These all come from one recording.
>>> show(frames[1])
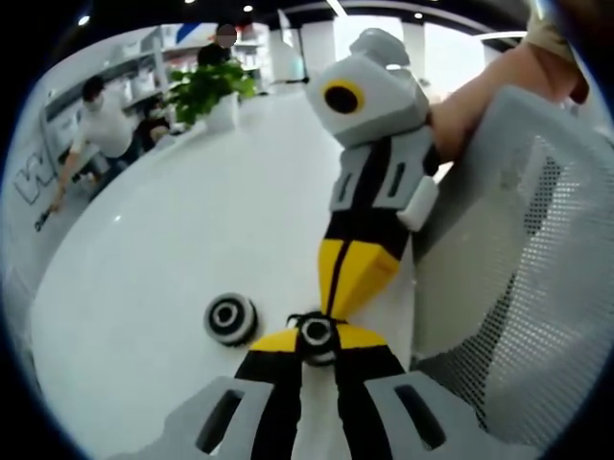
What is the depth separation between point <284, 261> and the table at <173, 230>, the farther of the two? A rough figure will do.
around 58 mm

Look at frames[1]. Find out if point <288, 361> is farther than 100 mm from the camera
no

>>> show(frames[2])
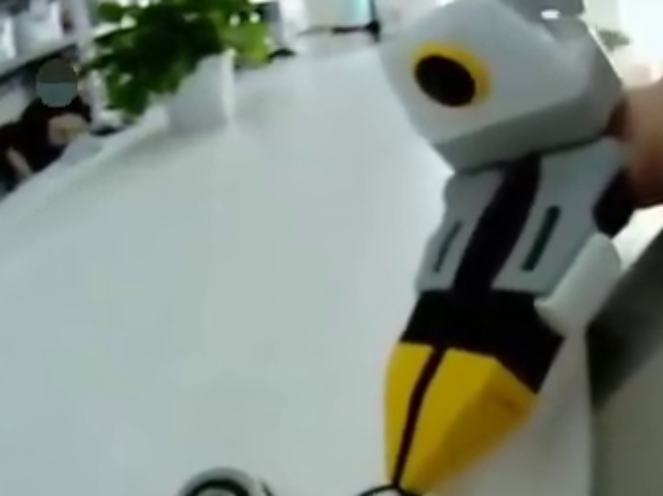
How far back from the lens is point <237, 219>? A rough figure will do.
around 373 mm

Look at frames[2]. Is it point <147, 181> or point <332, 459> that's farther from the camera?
point <147, 181>

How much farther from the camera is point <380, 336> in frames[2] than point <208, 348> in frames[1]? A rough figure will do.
83 mm

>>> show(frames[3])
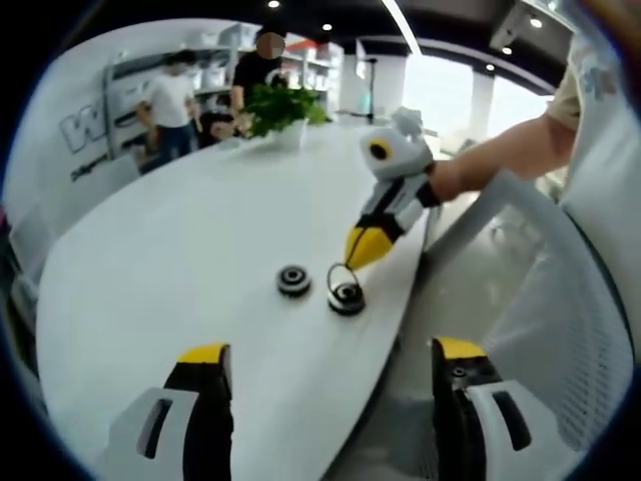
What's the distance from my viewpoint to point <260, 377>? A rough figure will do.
around 174 mm

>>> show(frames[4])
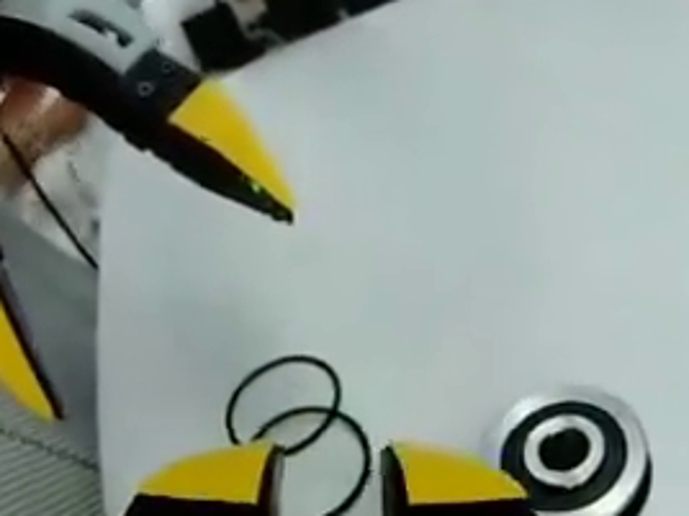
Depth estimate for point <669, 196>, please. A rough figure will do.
around 201 mm

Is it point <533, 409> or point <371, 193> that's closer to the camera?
point <533, 409>

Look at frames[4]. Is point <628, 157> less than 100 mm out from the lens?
no

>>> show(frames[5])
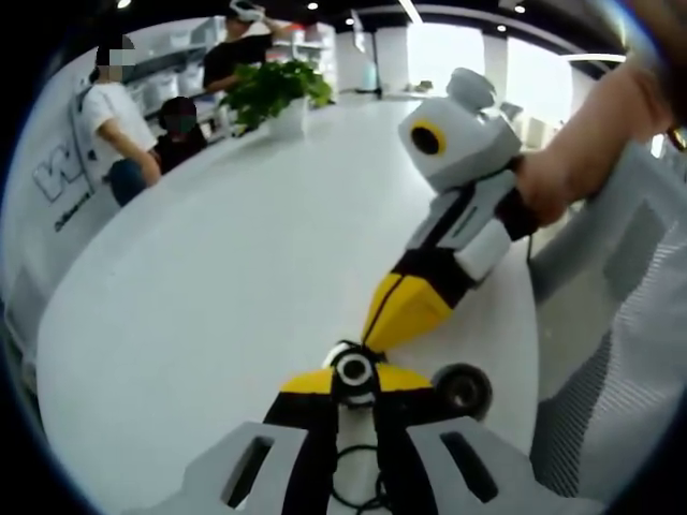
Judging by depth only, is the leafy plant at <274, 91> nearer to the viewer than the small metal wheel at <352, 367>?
no

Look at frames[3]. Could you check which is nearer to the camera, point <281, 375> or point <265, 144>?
point <281, 375>

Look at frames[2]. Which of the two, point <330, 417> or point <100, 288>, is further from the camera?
point <100, 288>

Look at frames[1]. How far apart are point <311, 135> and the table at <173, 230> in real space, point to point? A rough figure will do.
around 351 mm

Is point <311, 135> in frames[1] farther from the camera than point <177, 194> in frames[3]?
no

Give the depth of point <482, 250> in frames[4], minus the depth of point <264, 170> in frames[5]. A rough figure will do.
-221 mm

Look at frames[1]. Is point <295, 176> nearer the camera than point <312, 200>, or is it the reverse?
point <312, 200>

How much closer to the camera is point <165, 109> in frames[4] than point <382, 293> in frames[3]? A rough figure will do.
110 mm

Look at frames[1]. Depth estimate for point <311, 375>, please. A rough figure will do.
around 118 mm

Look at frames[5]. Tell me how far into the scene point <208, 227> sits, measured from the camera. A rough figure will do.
around 297 mm

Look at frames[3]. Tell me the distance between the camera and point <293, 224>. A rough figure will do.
around 375 mm

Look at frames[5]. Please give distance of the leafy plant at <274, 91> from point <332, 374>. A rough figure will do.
around 700 mm

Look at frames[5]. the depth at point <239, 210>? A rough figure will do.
around 317 mm

